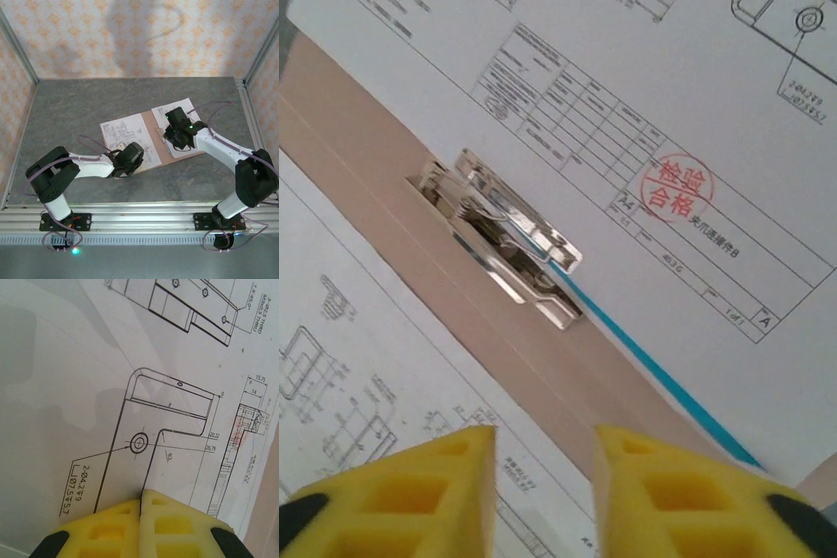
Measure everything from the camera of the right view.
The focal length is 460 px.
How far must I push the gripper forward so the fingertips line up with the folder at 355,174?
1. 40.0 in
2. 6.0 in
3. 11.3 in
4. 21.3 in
2. 6.0 in
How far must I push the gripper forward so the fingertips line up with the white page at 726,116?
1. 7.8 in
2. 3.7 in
2. 3.7 in
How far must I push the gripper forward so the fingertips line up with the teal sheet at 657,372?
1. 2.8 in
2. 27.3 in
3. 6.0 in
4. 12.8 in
1. 2.8 in
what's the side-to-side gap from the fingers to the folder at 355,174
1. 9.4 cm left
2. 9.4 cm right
1. 9.4 cm left
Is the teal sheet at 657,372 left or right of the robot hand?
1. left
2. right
2. right
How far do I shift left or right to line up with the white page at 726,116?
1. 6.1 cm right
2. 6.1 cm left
1. 6.1 cm right
